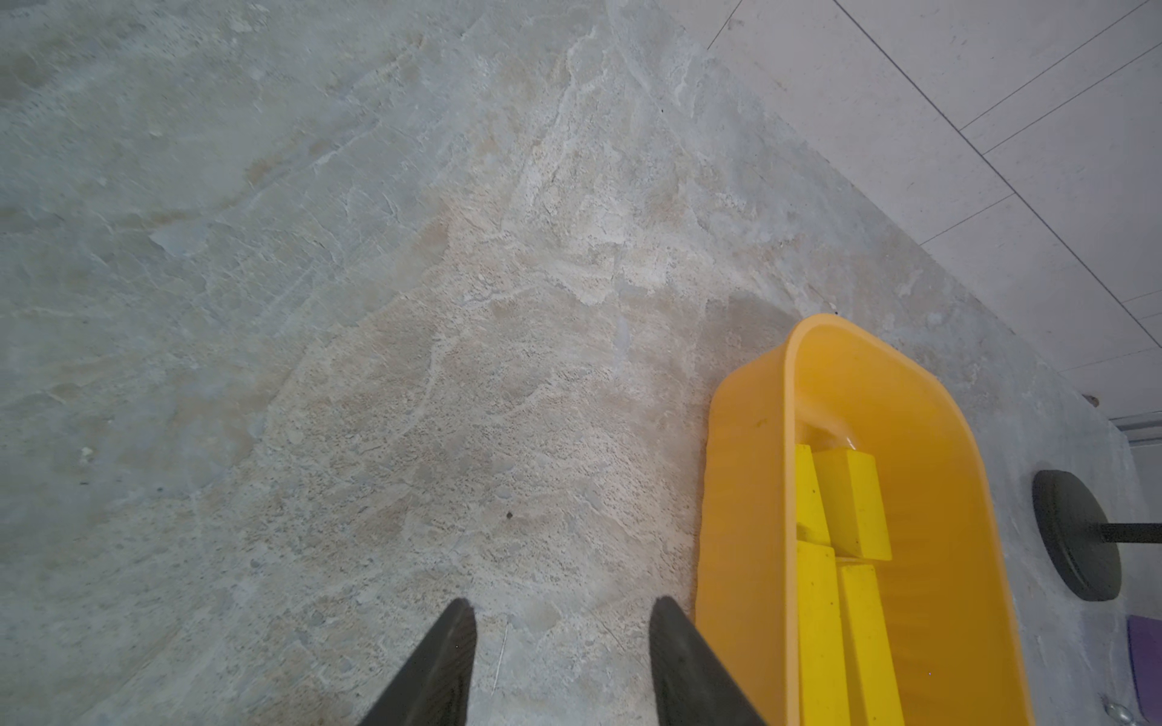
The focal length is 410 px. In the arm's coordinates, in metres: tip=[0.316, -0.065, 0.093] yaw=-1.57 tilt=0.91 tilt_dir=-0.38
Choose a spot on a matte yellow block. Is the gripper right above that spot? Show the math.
Matte yellow block: pixel (808, 503)
Spot straight below the gripper: (478, 582)
Offset right in the image ≈ 0.183 m
Offset up in the image ≈ 0.034 m
Image right, in the arm's axes = (cos(yaw), sin(yaw)) = (cos(-1.57), sin(-1.57)) = (0.001, -1.000)
Image up, in the arm's axes = (-sin(yaw), cos(yaw)) = (1.000, 0.001)
Move = offset right * image right + offset up * image up = 0.183 * (0.001, -1.000) + 0.034 * (1.000, 0.001) = (0.034, -0.183) m
Goal = tip + move = (0.316, -0.065) + (0.034, -0.183) = (0.350, -0.248) m
Distance to move = sqrt(0.034^2 + (-0.183)^2) = 0.186 m
Lined up (within 0.02 m)? 0.186 >= 0.02, so no
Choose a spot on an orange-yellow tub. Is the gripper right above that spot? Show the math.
Orange-yellow tub: pixel (833, 389)
Spot straight below the gripper: (478, 582)
Offset right in the image ≈ 0.212 m
Offset up in the image ≈ 0.099 m
Image right, in the arm's axes = (cos(yaw), sin(yaw)) = (cos(-1.57), sin(-1.57)) = (0.001, -1.000)
Image up, in the arm's axes = (-sin(yaw), cos(yaw)) = (1.000, 0.001)
Move = offset right * image right + offset up * image up = 0.212 * (0.001, -1.000) + 0.099 * (1.000, 0.001) = (0.099, -0.212) m
Goal = tip + move = (0.316, -0.065) + (0.099, -0.212) = (0.415, -0.277) m
Distance to move = sqrt(0.099^2 + (-0.212)^2) = 0.234 m
Lined up (within 0.02 m)? 0.234 >= 0.02, so no
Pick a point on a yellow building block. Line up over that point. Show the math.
Yellow building block: pixel (820, 631)
Spot straight below the gripper: (478, 582)
Offset right in the image ≈ 0.173 m
Offset up in the image ≈ -0.025 m
Image right, in the arm's axes = (cos(yaw), sin(yaw)) = (cos(-1.57), sin(-1.57)) = (0.001, -1.000)
Image up, in the arm's axes = (-sin(yaw), cos(yaw)) = (1.000, 0.001)
Move = offset right * image right + offset up * image up = 0.173 * (0.001, -1.000) + (-0.025) * (1.000, 0.001) = (-0.025, -0.173) m
Goal = tip + move = (0.316, -0.065) + (-0.025, -0.173) = (0.291, -0.238) m
Distance to move = sqrt((-0.025)^2 + (-0.173)^2) = 0.175 m
Already lined up (within 0.02 m)? 0.175 >= 0.02, so no
